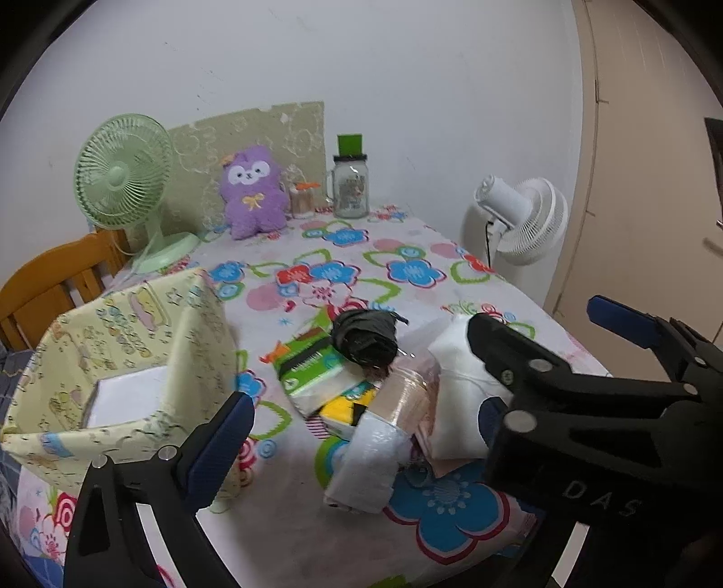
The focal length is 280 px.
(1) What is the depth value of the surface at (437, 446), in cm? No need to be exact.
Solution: 15 centimetres.
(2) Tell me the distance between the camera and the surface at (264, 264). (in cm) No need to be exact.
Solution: 41 centimetres.
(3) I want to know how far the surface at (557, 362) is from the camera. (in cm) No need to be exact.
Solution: 7 centimetres.
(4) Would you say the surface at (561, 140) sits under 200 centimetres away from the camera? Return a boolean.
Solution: True
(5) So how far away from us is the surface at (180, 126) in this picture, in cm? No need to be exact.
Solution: 43 centimetres.
